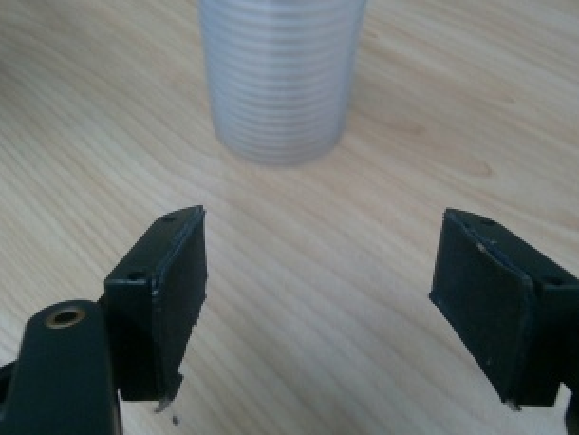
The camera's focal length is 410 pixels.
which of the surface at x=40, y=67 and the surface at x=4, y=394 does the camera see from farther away surface at x=40, y=67
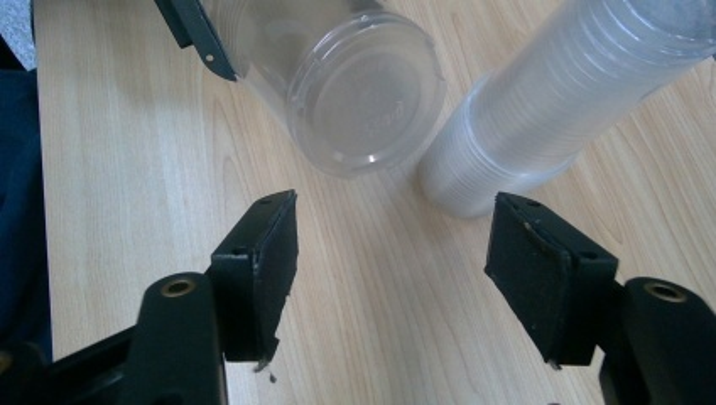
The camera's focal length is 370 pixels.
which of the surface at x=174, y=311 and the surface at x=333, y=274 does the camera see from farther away surface at x=333, y=274
